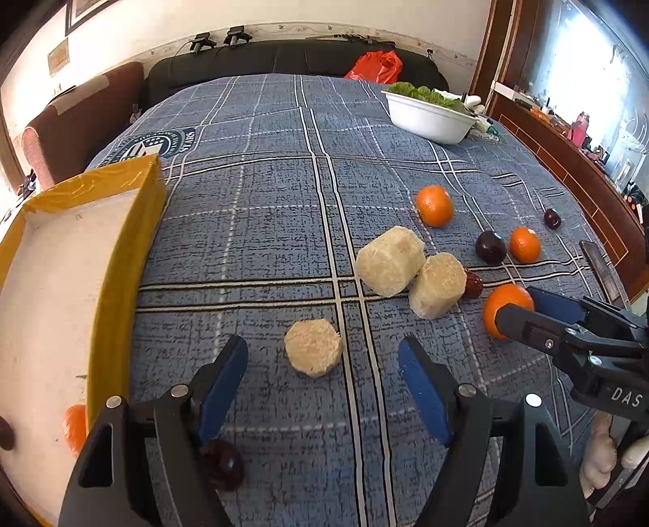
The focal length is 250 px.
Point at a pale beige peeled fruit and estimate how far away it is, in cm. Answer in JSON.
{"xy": [390, 260], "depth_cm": 12.9}
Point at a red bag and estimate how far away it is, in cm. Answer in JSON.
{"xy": [377, 66], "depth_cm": 74.8}
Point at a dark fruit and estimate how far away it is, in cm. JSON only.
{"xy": [490, 246], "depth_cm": 16.7}
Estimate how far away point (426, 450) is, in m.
0.098
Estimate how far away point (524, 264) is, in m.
0.185
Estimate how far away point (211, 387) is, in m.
0.073
